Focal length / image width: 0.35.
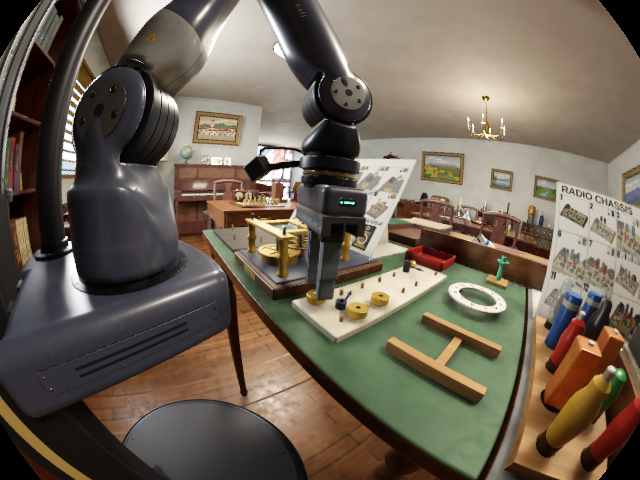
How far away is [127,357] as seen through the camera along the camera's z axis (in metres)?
0.12

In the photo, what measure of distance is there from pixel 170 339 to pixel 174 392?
103.5 cm

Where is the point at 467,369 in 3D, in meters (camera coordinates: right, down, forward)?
(0.159, 0.139, 0.173)

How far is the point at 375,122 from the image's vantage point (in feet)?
14.06

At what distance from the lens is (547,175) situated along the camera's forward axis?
8.340 feet

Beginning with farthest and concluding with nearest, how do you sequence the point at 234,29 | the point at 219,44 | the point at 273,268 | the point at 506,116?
the point at 506,116 → the point at 219,44 → the point at 234,29 → the point at 273,268

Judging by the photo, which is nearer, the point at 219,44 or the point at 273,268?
the point at 273,268

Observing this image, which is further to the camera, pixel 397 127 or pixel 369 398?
pixel 397 127

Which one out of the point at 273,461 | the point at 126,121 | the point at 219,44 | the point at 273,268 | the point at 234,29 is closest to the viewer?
the point at 126,121

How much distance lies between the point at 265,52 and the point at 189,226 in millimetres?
2871

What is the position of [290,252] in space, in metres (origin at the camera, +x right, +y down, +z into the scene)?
(-0.053, 0.022, 0.394)

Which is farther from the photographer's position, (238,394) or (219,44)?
(219,44)

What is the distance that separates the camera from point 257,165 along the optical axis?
0.23m

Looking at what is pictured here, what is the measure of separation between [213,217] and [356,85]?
1.88 m

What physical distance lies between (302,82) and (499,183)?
501.8cm

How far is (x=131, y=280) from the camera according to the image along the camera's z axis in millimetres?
156

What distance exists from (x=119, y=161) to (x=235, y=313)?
67.7 centimetres

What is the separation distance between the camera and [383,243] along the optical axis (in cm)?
67.2

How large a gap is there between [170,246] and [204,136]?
4.06 meters

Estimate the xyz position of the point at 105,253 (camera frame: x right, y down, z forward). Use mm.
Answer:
(-194, 12, 133)

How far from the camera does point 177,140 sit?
118.86 inches

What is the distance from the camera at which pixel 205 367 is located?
37.77 inches

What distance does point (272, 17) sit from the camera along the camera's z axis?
0.16m
